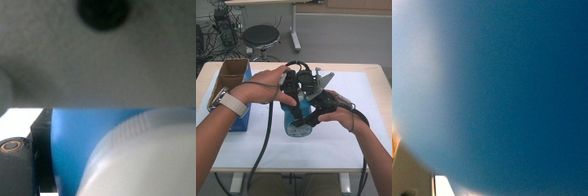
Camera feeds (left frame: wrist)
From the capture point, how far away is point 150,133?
0.06 m

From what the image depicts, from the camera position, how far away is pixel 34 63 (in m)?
0.05

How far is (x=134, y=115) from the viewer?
0.07 m

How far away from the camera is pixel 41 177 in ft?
0.29

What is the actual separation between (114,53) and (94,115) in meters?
0.03

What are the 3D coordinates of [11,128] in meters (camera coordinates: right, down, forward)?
(-0.119, 0.041, 0.328)

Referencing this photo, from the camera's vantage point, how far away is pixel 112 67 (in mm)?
46

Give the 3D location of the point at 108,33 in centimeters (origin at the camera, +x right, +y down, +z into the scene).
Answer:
(0.2, -1.2, 4.2)

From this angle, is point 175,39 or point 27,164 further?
point 27,164

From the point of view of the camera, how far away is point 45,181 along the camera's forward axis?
0.09 metres

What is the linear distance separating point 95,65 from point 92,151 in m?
0.04

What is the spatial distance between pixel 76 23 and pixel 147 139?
35mm

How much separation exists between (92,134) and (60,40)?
40 millimetres

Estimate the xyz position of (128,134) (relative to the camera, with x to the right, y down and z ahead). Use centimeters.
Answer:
(0.9, 1.0, 6.6)

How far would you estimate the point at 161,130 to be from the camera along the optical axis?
0.06 meters

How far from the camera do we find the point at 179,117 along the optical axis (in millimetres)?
65

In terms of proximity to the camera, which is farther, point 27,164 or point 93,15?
point 27,164

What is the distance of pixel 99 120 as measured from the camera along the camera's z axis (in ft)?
0.24

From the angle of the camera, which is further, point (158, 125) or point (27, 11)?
point (158, 125)
